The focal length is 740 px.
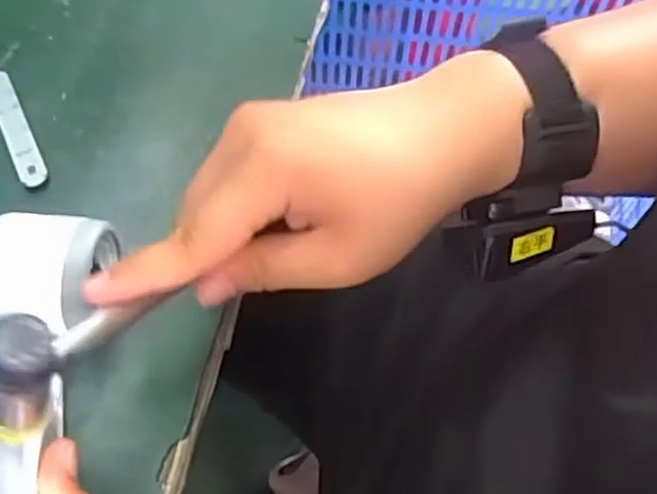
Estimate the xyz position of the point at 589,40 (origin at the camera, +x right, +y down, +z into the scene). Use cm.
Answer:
(11.6, -9.2, 36.0)

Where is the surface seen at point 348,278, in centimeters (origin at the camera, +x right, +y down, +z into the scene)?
(0.8, 1.4, 31.7)

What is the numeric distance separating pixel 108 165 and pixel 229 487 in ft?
2.334

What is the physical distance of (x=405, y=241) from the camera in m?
0.316

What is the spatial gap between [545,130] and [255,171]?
12.6 centimetres

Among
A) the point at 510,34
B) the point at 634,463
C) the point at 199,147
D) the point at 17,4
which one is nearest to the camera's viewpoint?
the point at 634,463

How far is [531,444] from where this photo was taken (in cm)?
31.4

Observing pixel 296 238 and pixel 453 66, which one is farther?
pixel 453 66

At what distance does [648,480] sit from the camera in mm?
263

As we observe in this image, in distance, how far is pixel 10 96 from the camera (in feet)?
1.393

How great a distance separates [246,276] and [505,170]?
0.119m

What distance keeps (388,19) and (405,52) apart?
0.206ft

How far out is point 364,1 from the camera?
1.113 meters

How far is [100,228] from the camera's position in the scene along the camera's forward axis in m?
0.335

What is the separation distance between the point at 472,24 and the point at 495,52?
0.841 m

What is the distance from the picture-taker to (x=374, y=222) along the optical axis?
1.001 ft

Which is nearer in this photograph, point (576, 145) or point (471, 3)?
point (576, 145)

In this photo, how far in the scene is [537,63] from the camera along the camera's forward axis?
0.338 m

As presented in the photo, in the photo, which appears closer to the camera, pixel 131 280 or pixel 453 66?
pixel 131 280

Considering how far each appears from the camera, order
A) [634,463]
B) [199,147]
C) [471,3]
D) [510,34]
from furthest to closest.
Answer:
1. [471,3]
2. [199,147]
3. [510,34]
4. [634,463]

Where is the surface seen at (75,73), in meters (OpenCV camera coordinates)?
(-0.153, -0.105, 0.444)

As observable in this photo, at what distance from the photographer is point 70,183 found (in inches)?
15.68

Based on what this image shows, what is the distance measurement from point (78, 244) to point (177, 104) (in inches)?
5.37
